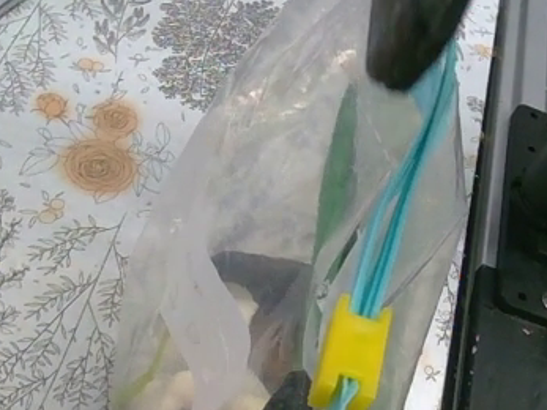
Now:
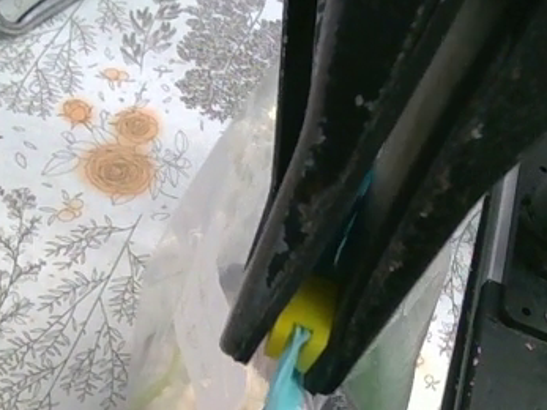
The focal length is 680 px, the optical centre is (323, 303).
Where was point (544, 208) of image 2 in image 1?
[535, 189]
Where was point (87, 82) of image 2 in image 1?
[60, 74]
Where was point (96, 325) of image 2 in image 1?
[87, 331]
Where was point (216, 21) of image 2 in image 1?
[191, 4]
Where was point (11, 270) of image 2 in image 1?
out of view
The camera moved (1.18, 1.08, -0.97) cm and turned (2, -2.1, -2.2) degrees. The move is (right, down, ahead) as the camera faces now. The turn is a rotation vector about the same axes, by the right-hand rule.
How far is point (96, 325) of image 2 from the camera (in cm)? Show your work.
Match in image 1: (87, 331)
Lens distortion: small
Without the rotation = (87, 331) rotated by (-2, 2.1, 2.2) degrees = (113, 346)
Disparity in y = 346 - 325 = 21 px
Pixels from centre = 346 - 303 = 43 px
Depth = (focal length * move down - pixels from centre * move ahead) / disparity = (680 * 1.08 - 43 * (-0.97)) / 21 = (734.4 - (-41.71)) / 21 = 776.11 / 21 = 37.0 cm
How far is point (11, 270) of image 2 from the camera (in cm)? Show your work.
Match in image 1: out of view, so can't triangulate
Estimated depth: about 36.9 cm
